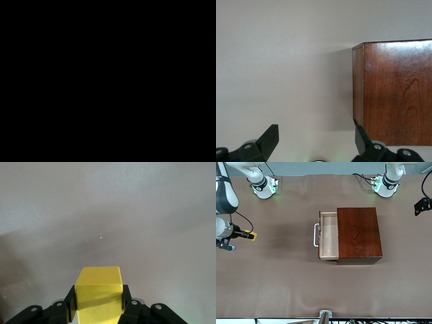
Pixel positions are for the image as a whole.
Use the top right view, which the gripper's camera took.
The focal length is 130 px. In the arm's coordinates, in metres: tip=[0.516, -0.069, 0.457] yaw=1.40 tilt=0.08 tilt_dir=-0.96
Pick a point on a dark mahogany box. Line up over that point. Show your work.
Dark mahogany box: pixel (395, 91)
Where the gripper would land: (328, 81)
Error right in the image ≈ 0.212 m
Error up in the image ≈ -0.006 m
Image right, in the arm's axes = (cos(yaw), sin(yaw)) = (cos(1.40), sin(1.40)) = (0.170, 0.985)
Image up, in the arm's axes = (-sin(yaw), cos(yaw)) = (-0.985, 0.170)
Move = error right * image right + error up * image up = 0.212 * (0.170, 0.985) + (-0.006) * (-0.985, 0.170) = (0.042, 0.208) m
New position = tip + move = (0.516, -0.069) + (0.042, 0.208) = (0.558, 0.139) m
Distance to move = sqrt(0.042^2 + 0.208^2) = 0.212 m
Already lined up (within 0.02 m)? 0.212 >= 0.02, so no
